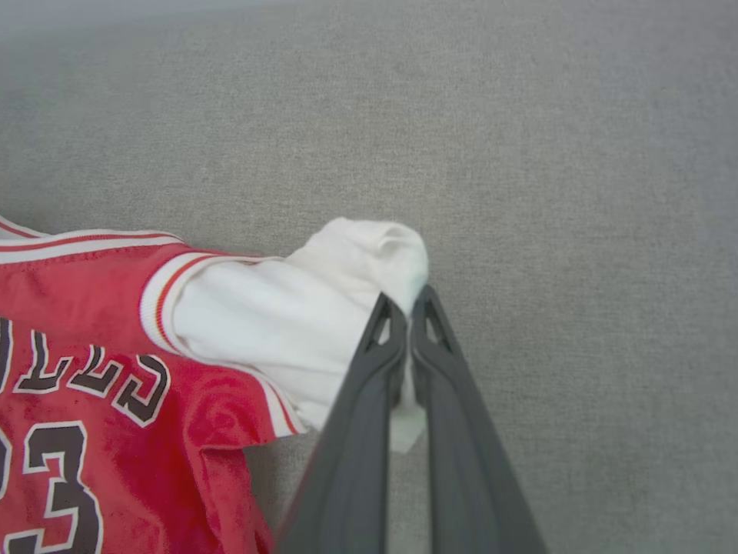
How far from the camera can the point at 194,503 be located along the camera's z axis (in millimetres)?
185

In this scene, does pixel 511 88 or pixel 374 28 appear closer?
pixel 511 88

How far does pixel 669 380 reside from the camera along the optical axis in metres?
0.182

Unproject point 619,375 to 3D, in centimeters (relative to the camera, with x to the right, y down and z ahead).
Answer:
(13.3, 5.2, 18.8)

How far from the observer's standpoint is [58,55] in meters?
0.378

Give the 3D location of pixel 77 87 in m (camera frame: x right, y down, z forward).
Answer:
(-0.259, -0.169, 0.343)

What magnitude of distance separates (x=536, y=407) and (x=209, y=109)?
308 mm

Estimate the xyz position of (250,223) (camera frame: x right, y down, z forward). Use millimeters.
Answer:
(-77, -35, 251)

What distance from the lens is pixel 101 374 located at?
213 millimetres

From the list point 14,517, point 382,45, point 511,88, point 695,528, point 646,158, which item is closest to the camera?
point 695,528

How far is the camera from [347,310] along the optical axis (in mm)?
109

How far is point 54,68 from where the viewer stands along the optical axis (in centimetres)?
36.8

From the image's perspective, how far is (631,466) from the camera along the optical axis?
175 millimetres

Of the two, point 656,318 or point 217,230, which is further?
point 217,230

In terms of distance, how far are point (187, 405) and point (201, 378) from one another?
16 millimetres

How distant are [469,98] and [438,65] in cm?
4.3

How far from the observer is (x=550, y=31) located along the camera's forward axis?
0.279 metres

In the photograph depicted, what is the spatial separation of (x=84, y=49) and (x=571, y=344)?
50.1 centimetres

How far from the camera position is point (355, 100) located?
276 mm

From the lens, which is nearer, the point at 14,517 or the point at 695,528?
the point at 695,528

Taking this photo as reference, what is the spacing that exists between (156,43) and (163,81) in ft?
0.211

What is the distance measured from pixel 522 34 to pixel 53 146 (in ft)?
1.271

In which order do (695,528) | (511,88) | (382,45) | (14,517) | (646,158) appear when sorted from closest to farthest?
(695,528) < (14,517) < (646,158) < (511,88) < (382,45)
